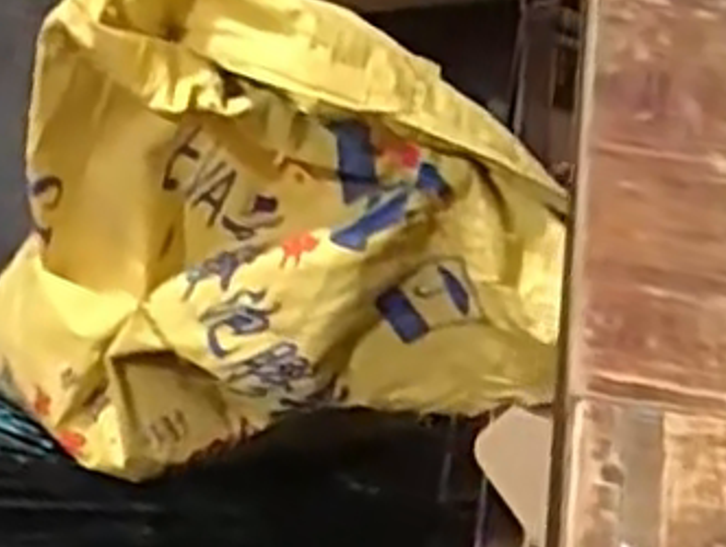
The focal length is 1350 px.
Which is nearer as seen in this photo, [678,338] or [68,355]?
[678,338]

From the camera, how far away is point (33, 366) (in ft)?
3.72

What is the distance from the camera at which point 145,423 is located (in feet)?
3.61

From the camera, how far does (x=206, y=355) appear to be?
3.294 ft

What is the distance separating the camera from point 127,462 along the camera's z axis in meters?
1.11

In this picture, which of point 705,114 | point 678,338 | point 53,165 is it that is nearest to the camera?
point 678,338

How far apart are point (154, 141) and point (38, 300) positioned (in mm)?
203

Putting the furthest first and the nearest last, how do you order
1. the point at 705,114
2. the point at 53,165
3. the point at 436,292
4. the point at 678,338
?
1. the point at 53,165
2. the point at 436,292
3. the point at 705,114
4. the point at 678,338

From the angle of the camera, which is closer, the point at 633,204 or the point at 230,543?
the point at 633,204

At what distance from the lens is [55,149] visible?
105.1 centimetres

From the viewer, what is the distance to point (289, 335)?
96.5 centimetres

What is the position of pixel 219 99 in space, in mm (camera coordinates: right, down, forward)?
(-97, -118, 917)

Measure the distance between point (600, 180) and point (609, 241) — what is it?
0.03 metres

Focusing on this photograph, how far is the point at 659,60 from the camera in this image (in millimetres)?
548

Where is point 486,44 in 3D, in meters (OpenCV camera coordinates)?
(0.155, -0.286, 1.692)

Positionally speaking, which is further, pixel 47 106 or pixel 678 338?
pixel 47 106

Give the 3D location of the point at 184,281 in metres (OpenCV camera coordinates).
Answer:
(-0.134, 0.006, 1.011)

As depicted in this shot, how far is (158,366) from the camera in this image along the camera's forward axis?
3.618 ft

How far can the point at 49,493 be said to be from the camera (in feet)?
3.77

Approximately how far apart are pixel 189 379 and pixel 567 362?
2.303 feet

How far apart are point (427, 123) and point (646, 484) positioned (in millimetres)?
492

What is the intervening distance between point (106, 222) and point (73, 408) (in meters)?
0.16

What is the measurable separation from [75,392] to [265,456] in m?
0.21
